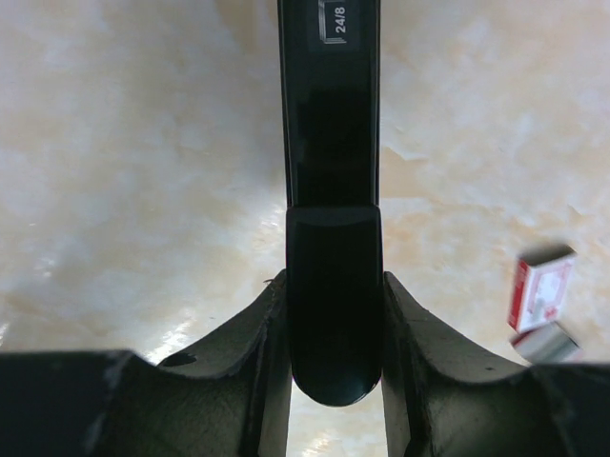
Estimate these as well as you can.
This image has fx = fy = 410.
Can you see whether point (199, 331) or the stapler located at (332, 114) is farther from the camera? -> point (199, 331)
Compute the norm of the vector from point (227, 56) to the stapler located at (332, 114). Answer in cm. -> 9.7
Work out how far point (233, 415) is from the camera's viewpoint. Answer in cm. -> 6.3
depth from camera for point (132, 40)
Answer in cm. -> 17.1
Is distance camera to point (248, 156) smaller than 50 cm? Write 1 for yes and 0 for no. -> 1
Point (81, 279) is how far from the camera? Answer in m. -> 0.224
